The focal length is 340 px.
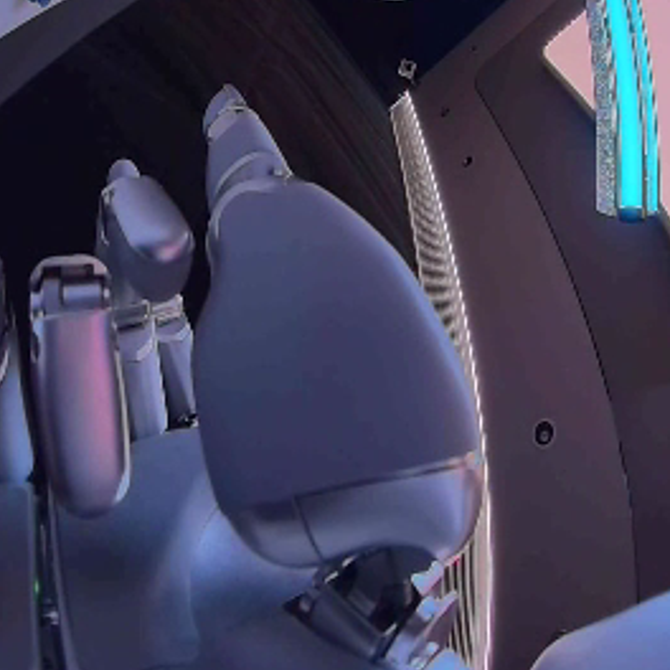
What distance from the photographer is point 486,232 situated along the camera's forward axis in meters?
1.879

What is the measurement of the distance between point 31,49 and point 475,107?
2.660 m

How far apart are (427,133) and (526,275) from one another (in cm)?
130.5

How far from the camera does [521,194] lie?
70.70 inches

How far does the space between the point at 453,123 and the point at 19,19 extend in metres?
2.674

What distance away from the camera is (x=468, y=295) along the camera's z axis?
1829 millimetres

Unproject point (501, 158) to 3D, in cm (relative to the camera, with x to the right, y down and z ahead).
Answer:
(108.2, -78.7, 195.2)

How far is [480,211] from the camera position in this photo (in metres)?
1.941

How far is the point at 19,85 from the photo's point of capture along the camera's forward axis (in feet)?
0.648

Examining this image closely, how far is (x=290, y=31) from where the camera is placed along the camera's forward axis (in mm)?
1697

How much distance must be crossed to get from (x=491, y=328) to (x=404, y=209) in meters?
1.004

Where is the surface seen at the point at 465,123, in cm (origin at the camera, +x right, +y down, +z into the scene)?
(100.9, -112.7, 223.8)

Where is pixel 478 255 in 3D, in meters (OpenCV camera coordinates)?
(0.811, -0.313, 1.869)

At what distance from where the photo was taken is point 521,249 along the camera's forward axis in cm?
170.2

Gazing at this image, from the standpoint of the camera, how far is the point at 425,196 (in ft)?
7.422

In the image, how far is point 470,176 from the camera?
6.795ft
